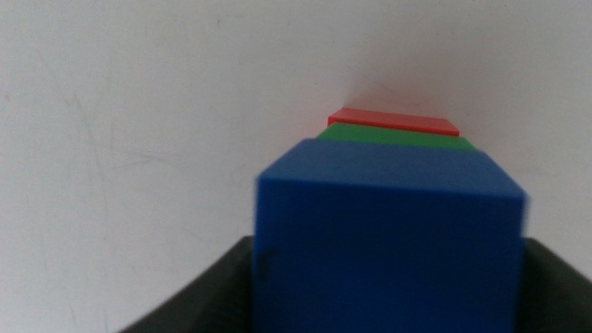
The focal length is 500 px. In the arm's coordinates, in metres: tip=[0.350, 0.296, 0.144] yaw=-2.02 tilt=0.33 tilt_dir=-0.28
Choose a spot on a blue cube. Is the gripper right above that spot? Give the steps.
Blue cube: at (391, 240)
Spot straight below the gripper: (381, 278)
Gap right in the image ~ 0.003 m
Gap up in the image ~ 0.015 m
Image right, in the arm's axes = (cos(yaw), sin(yaw)) = (cos(-2.02), sin(-2.02)) = (-0.434, -0.901)
Image up, in the arm's axes = (-sin(yaw), cos(yaw)) = (0.901, -0.434)
Move = gap right * image right + gap up * image up = 0.003 * (-0.434, -0.901) + 0.015 * (0.901, -0.434) = (0.012, -0.009) m
New position = tip + move = (0.350, 0.296) + (0.012, -0.009) = (0.362, 0.287) m
Length of the move = sqrt(0.012**2 + (-0.009)**2) = 0.015 m
Lined up (within 0.02 m)? 0.015 < 0.02, so yes
